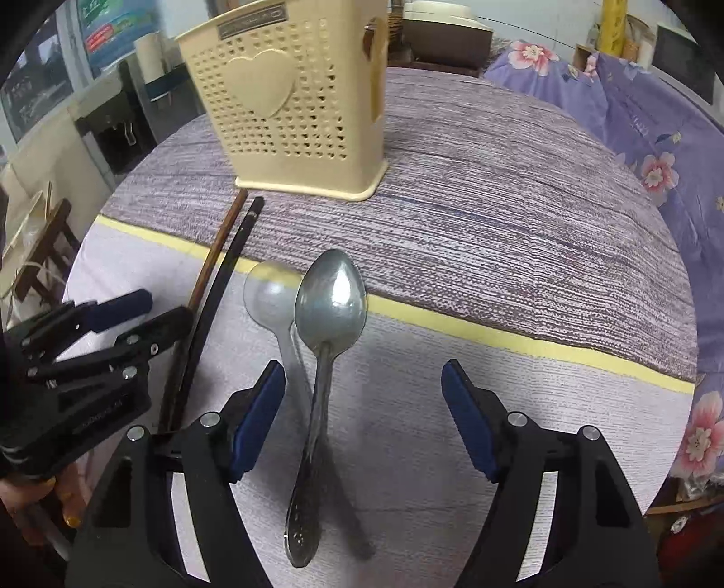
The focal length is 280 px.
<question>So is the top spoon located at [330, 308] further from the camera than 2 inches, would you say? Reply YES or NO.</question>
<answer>YES</answer>
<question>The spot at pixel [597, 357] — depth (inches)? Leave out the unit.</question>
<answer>4.6</answer>
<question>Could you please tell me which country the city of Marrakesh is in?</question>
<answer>Morocco</answer>
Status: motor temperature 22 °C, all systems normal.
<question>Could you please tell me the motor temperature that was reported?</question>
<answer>The reported motor temperature is 22 °C.</answer>
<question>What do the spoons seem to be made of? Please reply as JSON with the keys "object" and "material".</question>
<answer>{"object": "spoons", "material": "metal"}</answer>
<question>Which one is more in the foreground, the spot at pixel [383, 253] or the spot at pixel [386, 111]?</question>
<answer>spot at pixel [383, 253]</answer>
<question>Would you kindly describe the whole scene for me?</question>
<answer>Two spoons and two chopsticks lie on a rounded tabletop with a yellow stripe across it, and a cream basket with a heart shape on its side stands behind them. Black gripper parts show at the bottom and left edges. Purple fabric with a floral pattern is visible on the right.</answer>
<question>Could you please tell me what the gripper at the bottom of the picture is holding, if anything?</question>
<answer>Nothing; its jaws are open</answer>
